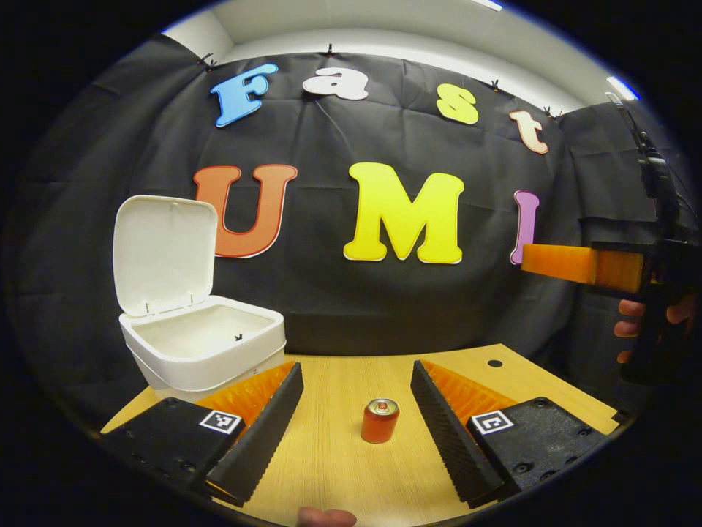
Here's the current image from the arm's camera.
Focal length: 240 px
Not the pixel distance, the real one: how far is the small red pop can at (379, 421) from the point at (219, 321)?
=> About 34.1 cm.
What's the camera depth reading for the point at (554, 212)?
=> About 61.8 cm.
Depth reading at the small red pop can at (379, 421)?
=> About 30.1 cm.
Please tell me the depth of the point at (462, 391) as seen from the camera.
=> About 9.1 cm.
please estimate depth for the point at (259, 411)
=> About 8.0 cm.
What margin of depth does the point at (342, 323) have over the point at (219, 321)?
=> About 25.7 cm.
